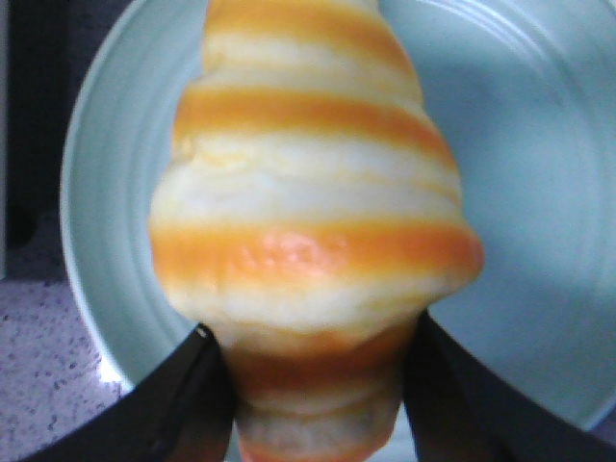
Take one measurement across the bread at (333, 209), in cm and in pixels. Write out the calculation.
True size ≈ 6.5 cm
Endpoints: (161, 285), (452, 157)
Size in pixels = √((452 − 161)² + (285 − 157)²) = 318 px
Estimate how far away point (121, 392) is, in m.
0.186
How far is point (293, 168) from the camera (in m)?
0.081
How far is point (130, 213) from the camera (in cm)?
17.4
